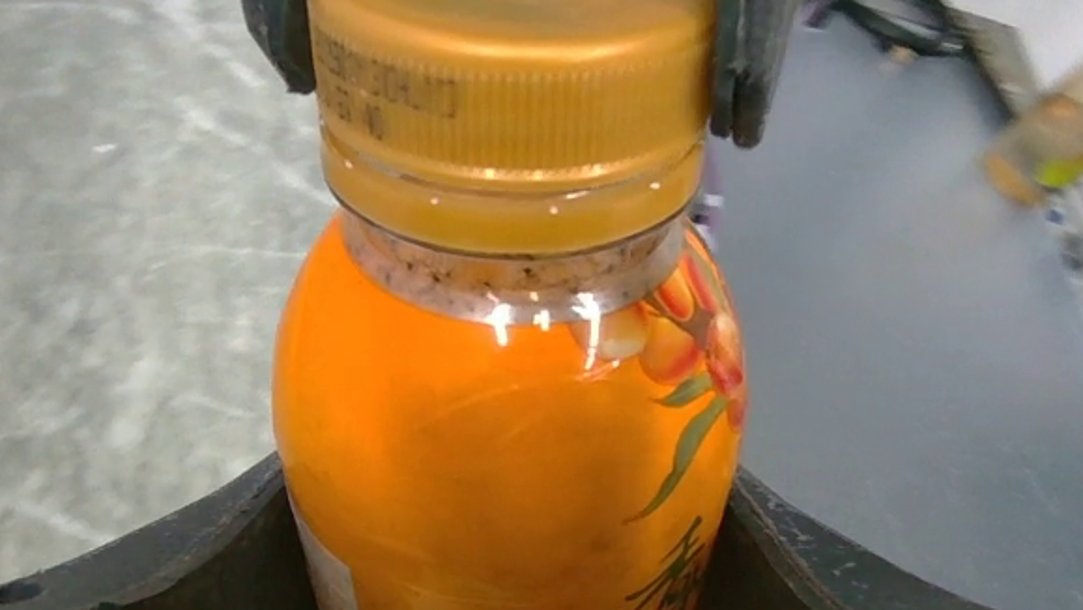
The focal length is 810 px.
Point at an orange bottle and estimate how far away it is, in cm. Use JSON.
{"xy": [511, 380], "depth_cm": 8.0}
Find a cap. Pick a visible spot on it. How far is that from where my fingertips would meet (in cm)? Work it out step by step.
Where the fingertips would meet: at (518, 454), depth ~ 14.9 cm
Cap: at (511, 17), depth ~ 6.6 cm
Forward = object depth - fingertip depth = 6.6 - 14.9 = -8.3 cm
Right of the fingertips ~ 0.3 cm
Down from the fingertips ~ -4.5 cm
Distance = sqrt(forward**2 + right**2 + down**2) = sqrt((-8.3)**2 + 0.3**2 + (-4.5)**2) = 9.4 cm
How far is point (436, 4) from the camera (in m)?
0.067
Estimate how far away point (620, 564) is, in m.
0.093
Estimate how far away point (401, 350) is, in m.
0.082
